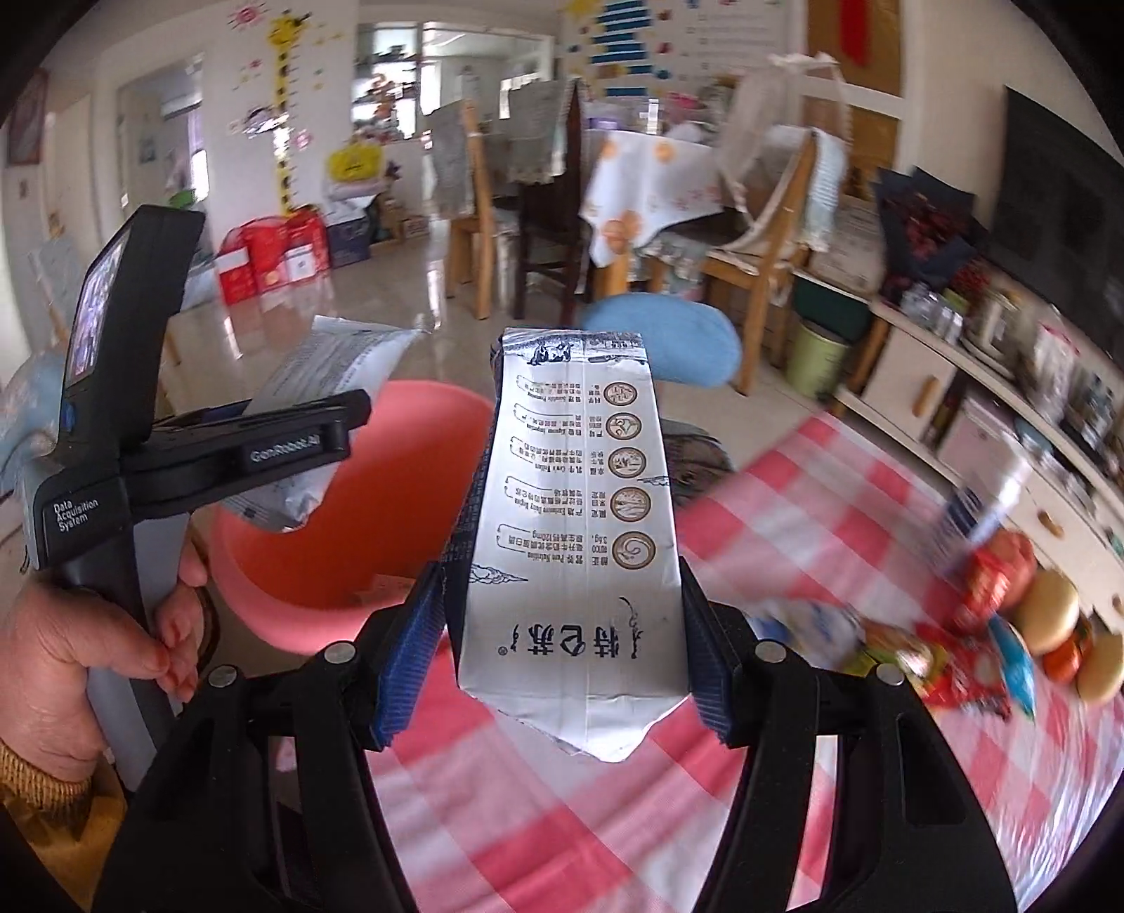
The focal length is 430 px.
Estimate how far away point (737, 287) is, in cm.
167.2
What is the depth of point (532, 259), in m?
1.593
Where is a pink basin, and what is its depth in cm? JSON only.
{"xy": [393, 519], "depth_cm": 37.6}
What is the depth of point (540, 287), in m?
1.885
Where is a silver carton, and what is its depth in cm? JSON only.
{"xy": [572, 534], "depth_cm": 10.7}
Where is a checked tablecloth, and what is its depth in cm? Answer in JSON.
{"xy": [808, 506], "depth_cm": 32.6}
